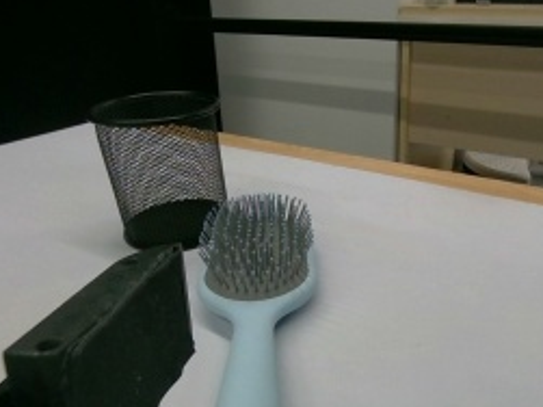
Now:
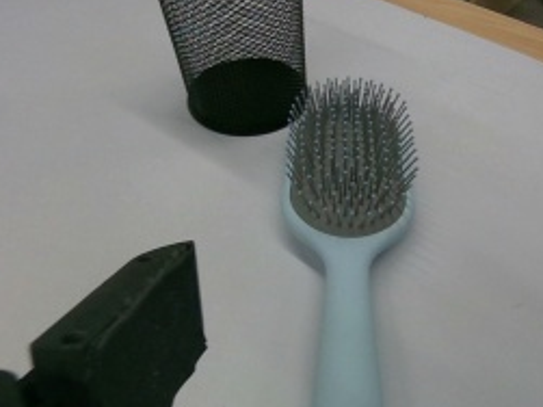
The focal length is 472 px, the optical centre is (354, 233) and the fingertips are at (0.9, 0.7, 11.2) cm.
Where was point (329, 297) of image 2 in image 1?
[233, 346]
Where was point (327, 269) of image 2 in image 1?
[234, 327]
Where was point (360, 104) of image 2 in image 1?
[266, 207]
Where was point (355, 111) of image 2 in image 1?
[261, 212]
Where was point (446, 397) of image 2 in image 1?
out of view
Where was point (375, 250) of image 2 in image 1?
[280, 309]
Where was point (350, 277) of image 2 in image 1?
[254, 328]
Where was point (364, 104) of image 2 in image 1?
[270, 207]
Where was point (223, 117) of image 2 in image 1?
[154, 238]
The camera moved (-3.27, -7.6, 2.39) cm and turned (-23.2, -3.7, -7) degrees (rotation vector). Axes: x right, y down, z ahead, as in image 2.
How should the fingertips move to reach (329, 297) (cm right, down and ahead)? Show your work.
In image 1: (233, 346)
Lens distortion: small
With the camera's turn undone = (233, 346) rotated by (23.2, 3.7, 7) degrees = (265, 139)
Shift in y = 139 − 297 = -158 px
Pixels from centre = 139 − 233 = -94 px
Depth = (focal length × move down − pixels from centre × move ahead) / shift = (472 × (-7.6) − (-94) × 2.39) / (-158) = (-3587.2 − (-224.66)) / (-158) = -3362.54 / (-158) = 21.3 cm
Right of the camera = (x − centre x) × depth / focal length = (329 − 354) × 21.3 / 472 = -1.1 cm
Down from the camera = (y − centre y) × depth / focal length = (297 − 233) × 21.3 / 472 = 2.9 cm
From the fingertips = (right, down, depth) − fingertips = (-1.1, 2.9, 21.3) − (0.9, 0.7, 11.2) = (-2.0, 2.2, 10.1) cm
If I closed now, would that point be between the fingertips? no
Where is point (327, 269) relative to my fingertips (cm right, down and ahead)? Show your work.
In image 1: (234, 327)
Lens distortion: small
With the camera's turn undone = (234, 327) rotated by (23.2, 3.7, 7) degrees = (267, 120)
Shift in y = 120 − 269 = -149 px
Pixels from centre = 120 − 233 = -113 px
Depth = (focal length × move down − pixels from centre × move ahead) / shift = (472 × (-7.6) − (-113) × 2.39) / (-149) = (-3587.2 − (-270.07)) / (-149) = -3317.13 / (-149) = 22.3 cm
Right of the camera = (x − centre x) × depth / focal length = (327 − 354) × 22.3 / 472 = -1.3 cm
Down from the camera = (y − centre y) × depth / focal length = (269 − 233) × 22.3 / 472 = 1.7 cm
From the fingertips = (right, down, depth) − fingertips = (-1.3, 1.7, 22.3) − (0.9, 0.7, 11.2) = (-2.2, 1.0, 11.1) cm
If I closed now, would that point be between the fingertips? no
